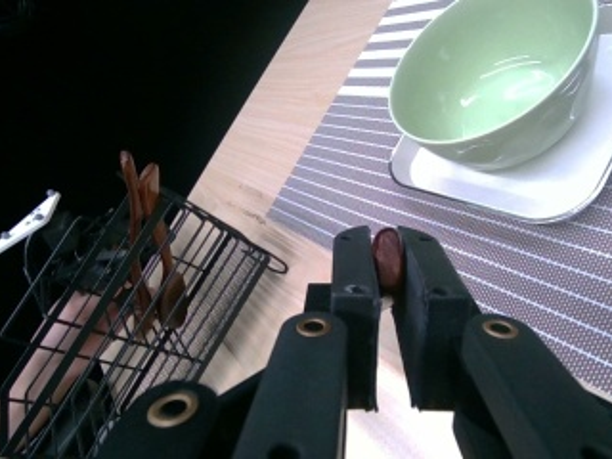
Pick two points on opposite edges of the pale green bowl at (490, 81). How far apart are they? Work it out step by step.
True size ≈ 11.5 cm
Opposite edges: (393, 85), (588, 85)
Size in the image = 588 - 393 = 195 px
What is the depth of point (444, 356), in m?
0.075
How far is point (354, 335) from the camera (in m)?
0.076
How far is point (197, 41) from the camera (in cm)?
108.0
